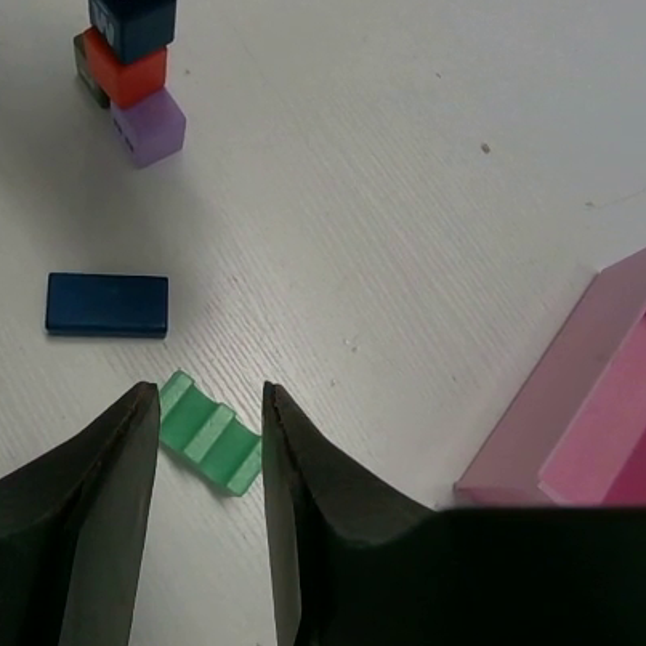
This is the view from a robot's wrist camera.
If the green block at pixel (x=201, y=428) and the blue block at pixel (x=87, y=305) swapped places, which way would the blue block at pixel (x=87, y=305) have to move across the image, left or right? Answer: Right
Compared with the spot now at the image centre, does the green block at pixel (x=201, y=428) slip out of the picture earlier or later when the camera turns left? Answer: Later
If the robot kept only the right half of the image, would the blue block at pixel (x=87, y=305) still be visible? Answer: No
